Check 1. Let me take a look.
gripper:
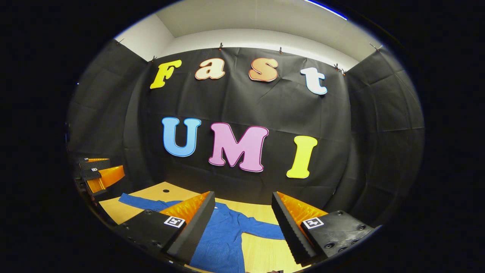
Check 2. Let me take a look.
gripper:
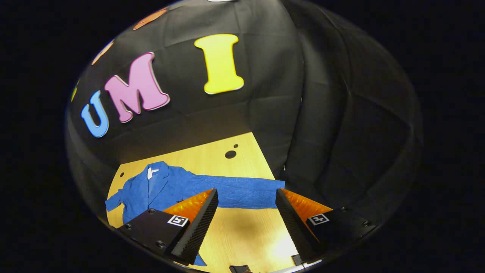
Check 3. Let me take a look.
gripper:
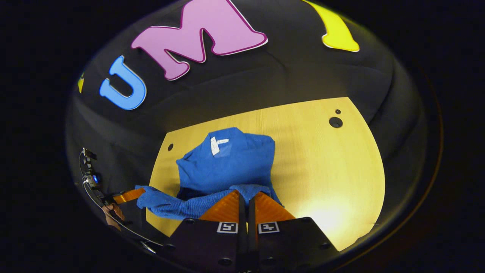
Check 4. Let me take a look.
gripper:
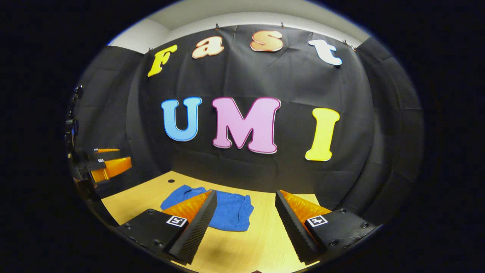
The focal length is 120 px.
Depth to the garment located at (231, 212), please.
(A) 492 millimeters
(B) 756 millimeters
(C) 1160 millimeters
(A)
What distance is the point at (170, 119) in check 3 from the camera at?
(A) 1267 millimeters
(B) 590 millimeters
(B)
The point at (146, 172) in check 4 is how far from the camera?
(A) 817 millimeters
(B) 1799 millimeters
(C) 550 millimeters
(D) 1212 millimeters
(A)
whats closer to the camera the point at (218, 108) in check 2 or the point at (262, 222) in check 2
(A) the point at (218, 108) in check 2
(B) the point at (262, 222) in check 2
(B)
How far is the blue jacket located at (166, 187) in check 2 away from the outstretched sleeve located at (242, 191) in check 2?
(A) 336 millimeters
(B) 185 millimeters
(A)
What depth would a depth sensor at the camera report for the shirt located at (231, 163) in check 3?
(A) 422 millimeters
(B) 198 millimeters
(A)
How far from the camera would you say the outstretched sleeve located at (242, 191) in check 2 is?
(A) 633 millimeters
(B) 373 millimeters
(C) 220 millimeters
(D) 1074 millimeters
(B)
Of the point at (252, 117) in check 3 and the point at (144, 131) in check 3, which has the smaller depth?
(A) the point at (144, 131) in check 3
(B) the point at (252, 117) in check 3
(B)
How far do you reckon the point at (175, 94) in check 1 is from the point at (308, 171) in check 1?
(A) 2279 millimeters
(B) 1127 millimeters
(B)
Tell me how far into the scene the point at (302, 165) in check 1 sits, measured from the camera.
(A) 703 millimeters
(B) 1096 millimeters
(A)
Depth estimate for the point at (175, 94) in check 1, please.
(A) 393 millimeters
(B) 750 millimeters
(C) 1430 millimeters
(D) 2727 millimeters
(B)
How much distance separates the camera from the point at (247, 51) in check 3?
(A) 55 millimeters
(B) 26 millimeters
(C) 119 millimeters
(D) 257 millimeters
(D)
